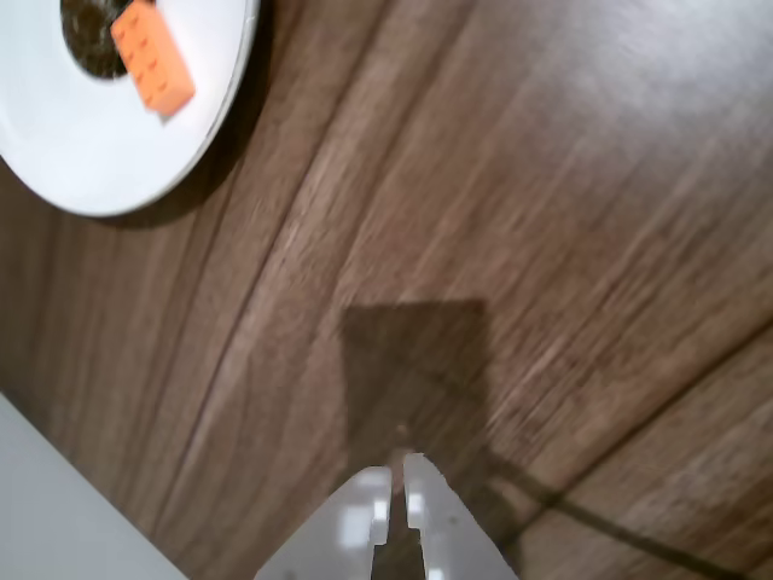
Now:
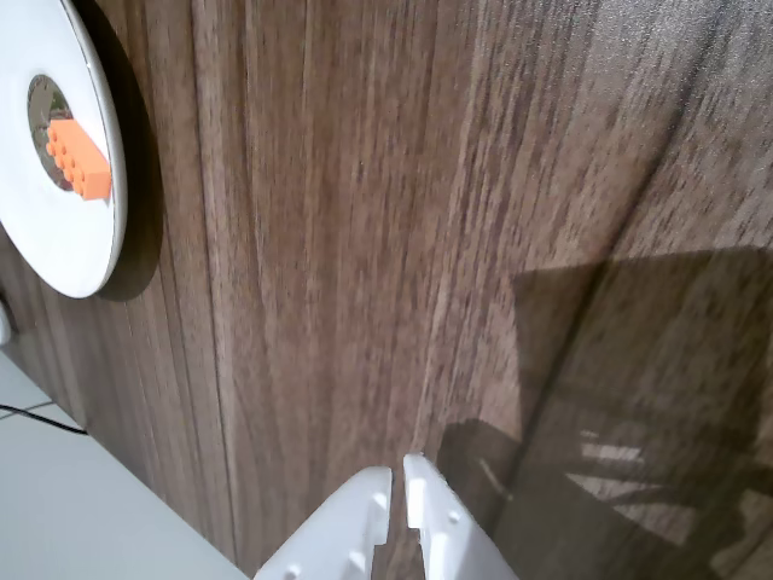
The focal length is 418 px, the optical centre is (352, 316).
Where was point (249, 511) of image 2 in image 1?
[200, 489]
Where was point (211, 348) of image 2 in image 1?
[234, 317]
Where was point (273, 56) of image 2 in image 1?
[474, 80]
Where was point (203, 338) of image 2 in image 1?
[227, 304]
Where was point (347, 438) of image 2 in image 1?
[377, 444]
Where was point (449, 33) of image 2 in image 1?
[667, 152]
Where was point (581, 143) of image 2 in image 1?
[732, 282]
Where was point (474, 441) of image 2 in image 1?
[521, 478]
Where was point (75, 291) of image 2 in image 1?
[69, 200]
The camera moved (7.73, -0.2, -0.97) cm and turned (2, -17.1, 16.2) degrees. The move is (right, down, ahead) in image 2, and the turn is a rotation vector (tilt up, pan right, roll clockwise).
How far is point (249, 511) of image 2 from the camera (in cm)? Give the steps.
Same point in image 1: (200, 489)
Lens distortion: small
Corrected for the turn = (200, 489) rotated by (-2, 17.1, -16.2) degrees = (382, 516)
Shift in x = 382 - 249 = 133 px
Pixels from centre = 382 - 352 = 30 px
Depth = (focal length * move right - pixels from centre * move ahead) / shift = (418 * 7.73 - 30 * (-0.97)) / 133 = (3231.14 - (-29.1)) / 133 = 3260.24 / 133 = 24.5 cm
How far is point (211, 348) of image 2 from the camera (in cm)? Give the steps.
Same point in image 1: (234, 317)
Lens distortion: small
Corrected for the turn = (234, 317) rotated by (-2, 17.1, -16.2) degrees = (367, 346)
Shift in x = 367 - 211 = 156 px
Pixels from centre = 367 - 352 = 15 px
Depth = (focal length * move right - pixels from centre * move ahead) / shift = (418 * 7.73 - 15 * (-0.97)) / 156 = (3231.14 - (-14.55)) / 156 = 3245.69 / 156 = 20.8 cm
